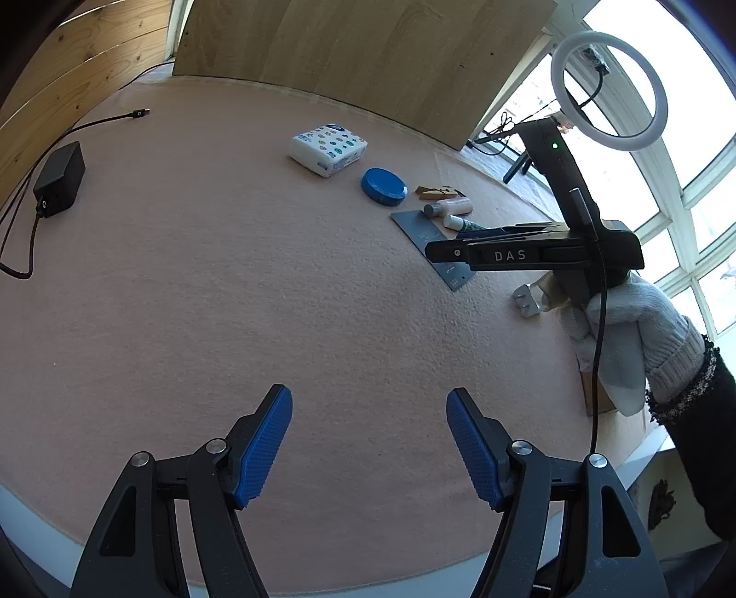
Estimate the camera's range to the surface at column 566, row 343.
[A] 0.16 metres
[B] 0.32 metres
B
Kindly provide the distance between the surface at column 563, row 402 and the surface at column 251, row 402.
[A] 0.32 metres
[B] 0.22 metres
A
Is the camera more than 0.1 metres away from the surface at column 563, row 402?
[A] No
[B] Yes
B
